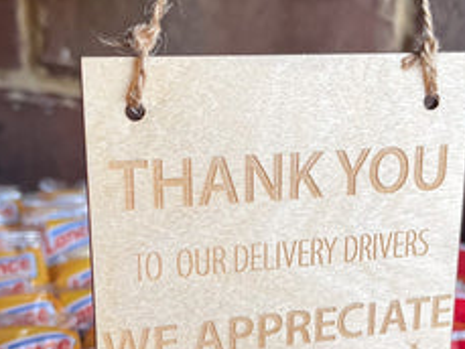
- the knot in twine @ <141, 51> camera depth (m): 0.308
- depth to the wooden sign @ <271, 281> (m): 0.343
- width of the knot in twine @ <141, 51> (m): 0.007
